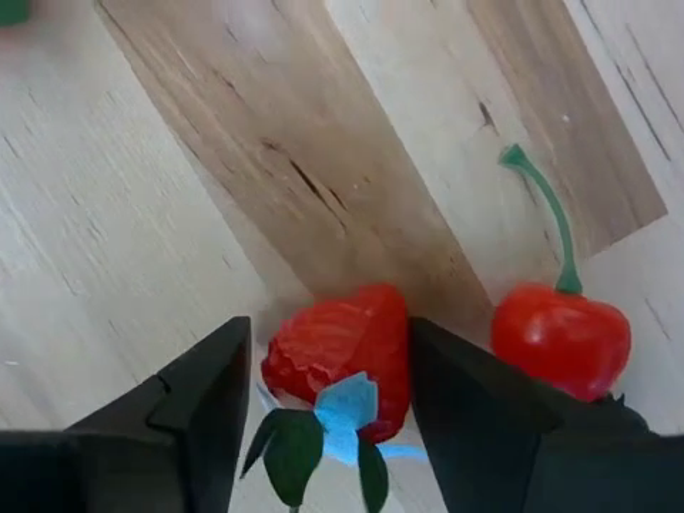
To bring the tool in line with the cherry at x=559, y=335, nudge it right.
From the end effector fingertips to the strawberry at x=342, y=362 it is 19 mm.
